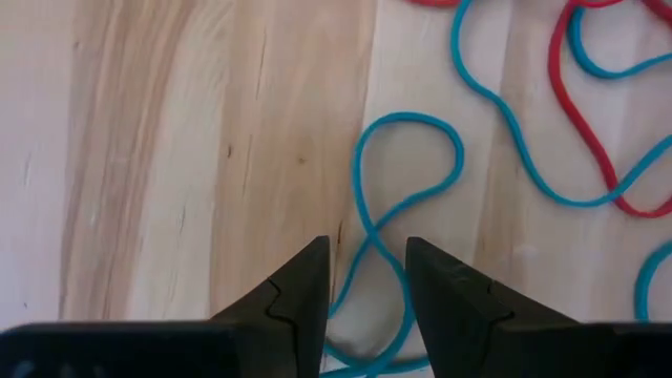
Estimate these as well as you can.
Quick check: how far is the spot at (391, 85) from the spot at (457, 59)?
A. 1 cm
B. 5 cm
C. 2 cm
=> C
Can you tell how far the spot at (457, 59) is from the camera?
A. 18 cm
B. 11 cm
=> B
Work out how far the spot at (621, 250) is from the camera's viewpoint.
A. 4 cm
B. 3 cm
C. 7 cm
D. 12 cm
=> D
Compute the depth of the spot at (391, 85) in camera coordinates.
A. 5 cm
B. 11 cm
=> B
